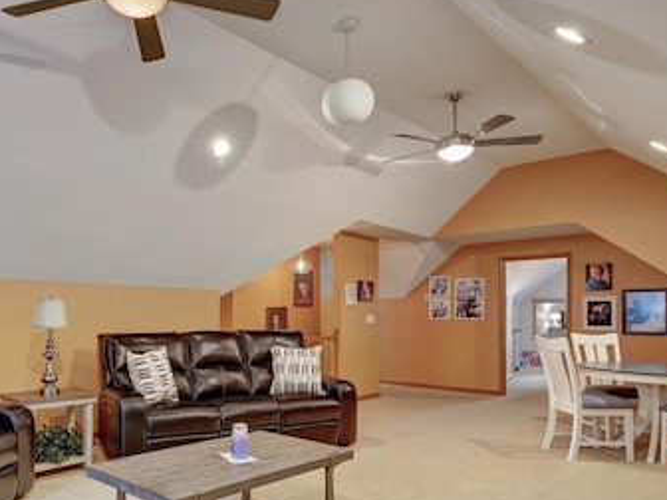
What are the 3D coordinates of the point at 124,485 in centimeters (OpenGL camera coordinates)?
(-91, -103, -217)

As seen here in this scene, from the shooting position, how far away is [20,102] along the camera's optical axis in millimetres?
3182

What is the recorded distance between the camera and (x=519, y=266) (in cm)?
1067

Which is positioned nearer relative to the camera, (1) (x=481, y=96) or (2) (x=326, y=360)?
(1) (x=481, y=96)

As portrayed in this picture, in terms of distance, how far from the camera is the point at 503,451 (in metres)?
4.88

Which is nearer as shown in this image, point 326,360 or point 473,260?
point 326,360

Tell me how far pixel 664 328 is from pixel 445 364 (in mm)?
2637

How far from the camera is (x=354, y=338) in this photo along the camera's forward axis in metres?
7.46

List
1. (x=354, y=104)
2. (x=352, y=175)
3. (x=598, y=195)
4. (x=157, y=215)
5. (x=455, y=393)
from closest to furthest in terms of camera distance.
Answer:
(x=354, y=104) < (x=157, y=215) < (x=352, y=175) < (x=598, y=195) < (x=455, y=393)

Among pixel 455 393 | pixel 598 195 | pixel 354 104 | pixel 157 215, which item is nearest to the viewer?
pixel 354 104

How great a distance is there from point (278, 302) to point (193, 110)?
191 inches

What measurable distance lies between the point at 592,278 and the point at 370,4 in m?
5.66

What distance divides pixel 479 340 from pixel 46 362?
6.24 metres

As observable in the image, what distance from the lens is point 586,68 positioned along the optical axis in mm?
3652

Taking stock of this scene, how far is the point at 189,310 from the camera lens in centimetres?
559

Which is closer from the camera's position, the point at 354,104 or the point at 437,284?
the point at 354,104

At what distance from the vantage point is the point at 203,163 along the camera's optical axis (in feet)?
14.6

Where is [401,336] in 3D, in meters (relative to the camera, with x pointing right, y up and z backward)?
(1.04, -1.42, -9.11)

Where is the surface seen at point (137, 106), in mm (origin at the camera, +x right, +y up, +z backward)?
(-1361, 993, -3724)

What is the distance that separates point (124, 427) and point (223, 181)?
2.26 metres

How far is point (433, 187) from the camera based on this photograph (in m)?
7.16

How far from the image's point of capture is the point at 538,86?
5197 mm

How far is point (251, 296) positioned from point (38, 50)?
5.59 meters
